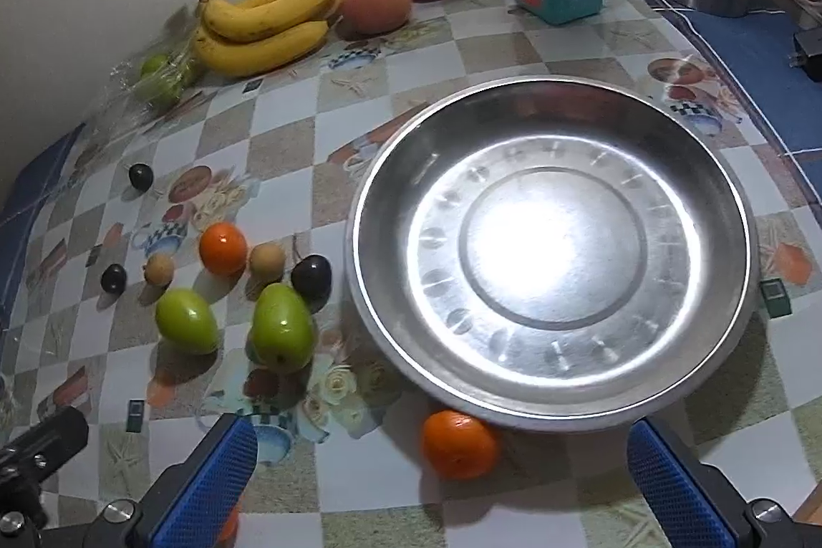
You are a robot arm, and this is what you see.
The real width of the orange at <462, 448> is roughly 0.03 metres.
